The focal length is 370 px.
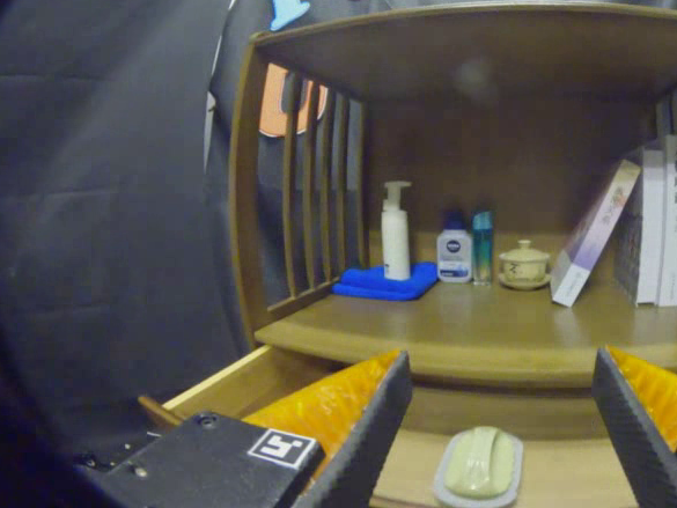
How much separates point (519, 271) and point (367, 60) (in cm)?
41.7

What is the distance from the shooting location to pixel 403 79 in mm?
495

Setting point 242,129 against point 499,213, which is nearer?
point 242,129

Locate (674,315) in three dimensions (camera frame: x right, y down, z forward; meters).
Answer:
(0.386, 0.106, 0.310)

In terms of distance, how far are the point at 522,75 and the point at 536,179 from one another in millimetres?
211

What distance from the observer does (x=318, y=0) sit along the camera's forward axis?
1.006 m

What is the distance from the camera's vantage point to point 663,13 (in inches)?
6.17

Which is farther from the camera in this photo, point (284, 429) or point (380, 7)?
point (380, 7)

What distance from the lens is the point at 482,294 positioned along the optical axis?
0.541 meters

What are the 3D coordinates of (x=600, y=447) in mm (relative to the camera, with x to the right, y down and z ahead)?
(205, 222, 240)

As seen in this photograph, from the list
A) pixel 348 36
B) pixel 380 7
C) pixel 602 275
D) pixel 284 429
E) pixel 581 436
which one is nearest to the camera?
pixel 284 429

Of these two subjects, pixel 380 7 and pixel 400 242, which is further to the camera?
pixel 380 7

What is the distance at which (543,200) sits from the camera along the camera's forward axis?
0.539 m

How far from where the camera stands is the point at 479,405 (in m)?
0.356

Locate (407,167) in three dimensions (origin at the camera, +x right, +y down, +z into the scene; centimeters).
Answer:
(12.1, -17.8, 64.8)

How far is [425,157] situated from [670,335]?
1.669 feet

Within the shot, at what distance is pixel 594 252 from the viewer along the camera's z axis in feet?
1.258

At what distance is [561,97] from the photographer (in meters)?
0.479

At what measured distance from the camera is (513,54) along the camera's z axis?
1.128 feet

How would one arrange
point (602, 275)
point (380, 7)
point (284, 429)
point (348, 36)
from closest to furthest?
1. point (284, 429)
2. point (348, 36)
3. point (602, 275)
4. point (380, 7)

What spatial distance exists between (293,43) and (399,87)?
235mm

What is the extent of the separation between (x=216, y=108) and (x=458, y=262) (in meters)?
1.059

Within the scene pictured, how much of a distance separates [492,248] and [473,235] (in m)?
0.042
